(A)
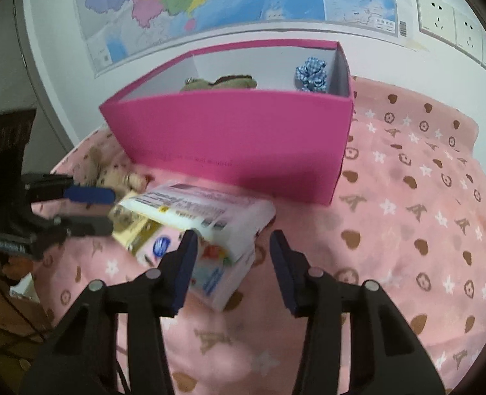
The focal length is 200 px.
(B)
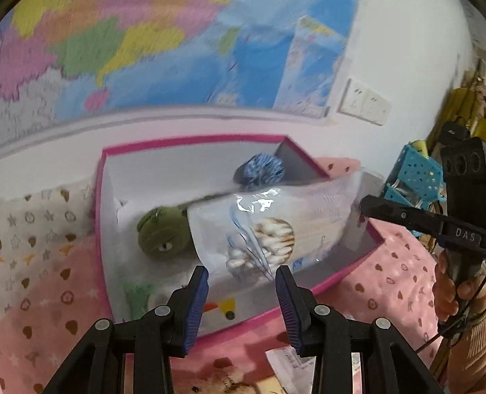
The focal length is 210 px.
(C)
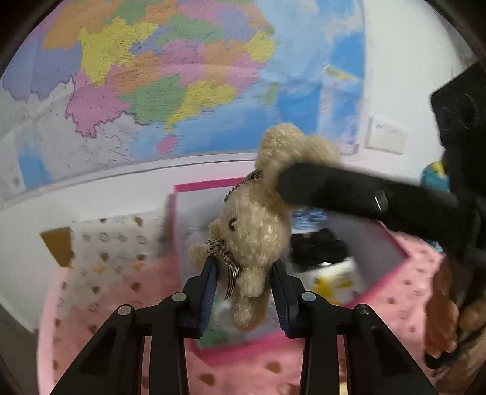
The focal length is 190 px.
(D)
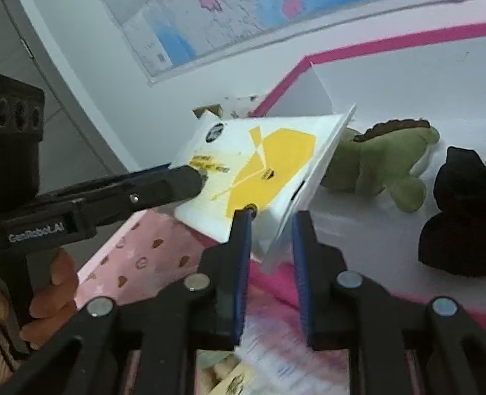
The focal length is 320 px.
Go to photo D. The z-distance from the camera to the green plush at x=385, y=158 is 24.0 centimeters.
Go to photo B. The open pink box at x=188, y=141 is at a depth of 27.7 centimeters.
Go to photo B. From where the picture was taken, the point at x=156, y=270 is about 22.8 centimeters away.
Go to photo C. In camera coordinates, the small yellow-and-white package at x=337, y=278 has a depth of 24.4 centimeters.
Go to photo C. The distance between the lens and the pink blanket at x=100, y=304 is 20.2 centimeters.
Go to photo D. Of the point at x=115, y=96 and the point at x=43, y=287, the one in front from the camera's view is the point at x=43, y=287.
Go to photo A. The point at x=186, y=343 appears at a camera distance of 11.1 centimeters.
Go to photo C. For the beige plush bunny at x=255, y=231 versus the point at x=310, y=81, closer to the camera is the beige plush bunny at x=255, y=231.
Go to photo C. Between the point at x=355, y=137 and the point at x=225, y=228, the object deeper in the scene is the point at x=355, y=137.
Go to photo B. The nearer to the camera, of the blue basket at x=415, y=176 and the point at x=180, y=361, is the point at x=180, y=361.
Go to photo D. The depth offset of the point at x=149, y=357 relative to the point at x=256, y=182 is -9.1 centimeters.
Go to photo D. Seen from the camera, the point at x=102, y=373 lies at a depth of 5.7 centimeters.
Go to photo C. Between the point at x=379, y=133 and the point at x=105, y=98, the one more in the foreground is the point at x=105, y=98.
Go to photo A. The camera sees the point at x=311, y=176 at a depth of 15.3 centimeters.
